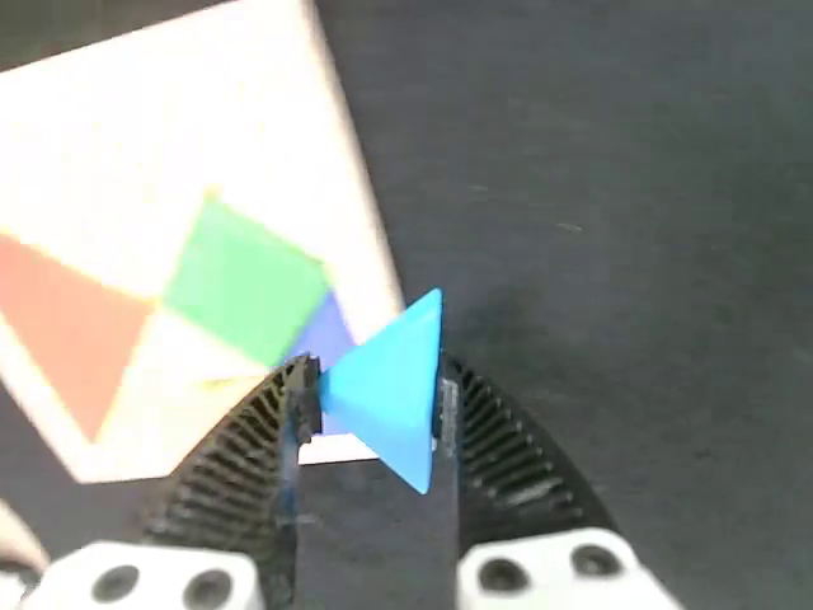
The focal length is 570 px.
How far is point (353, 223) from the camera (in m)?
0.142
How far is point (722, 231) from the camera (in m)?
0.139
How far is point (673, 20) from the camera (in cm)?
11.9
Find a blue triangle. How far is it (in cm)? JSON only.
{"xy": [388, 395], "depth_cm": 12.1}
